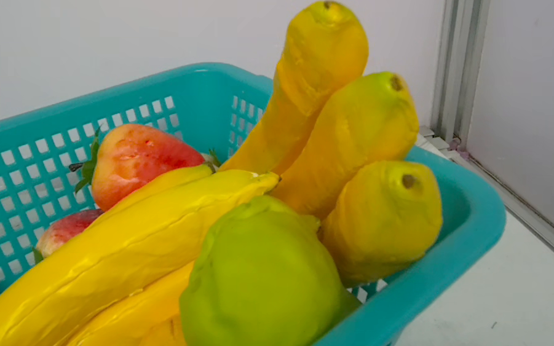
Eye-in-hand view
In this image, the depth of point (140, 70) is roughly 38.8 centimeters.
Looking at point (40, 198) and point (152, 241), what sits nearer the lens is point (152, 241).
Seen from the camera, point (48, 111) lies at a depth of 28.0 centimeters.
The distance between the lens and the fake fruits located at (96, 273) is 18.8 centimeters.
